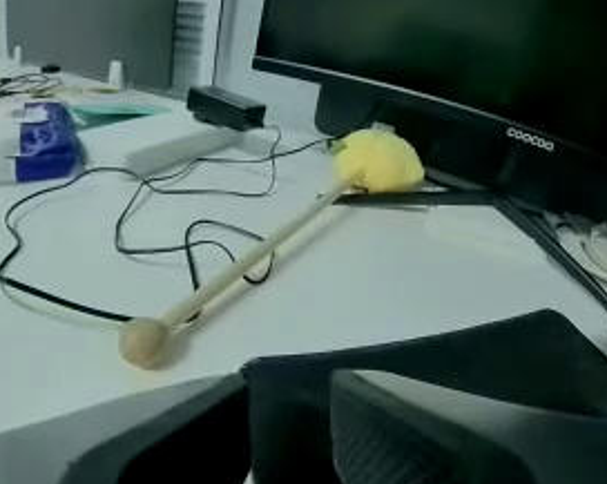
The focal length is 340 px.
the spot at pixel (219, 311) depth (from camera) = 0.189 metres
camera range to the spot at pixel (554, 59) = 0.225 metres
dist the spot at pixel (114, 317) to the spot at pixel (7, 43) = 1.284 metres
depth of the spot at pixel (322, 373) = 0.164 metres
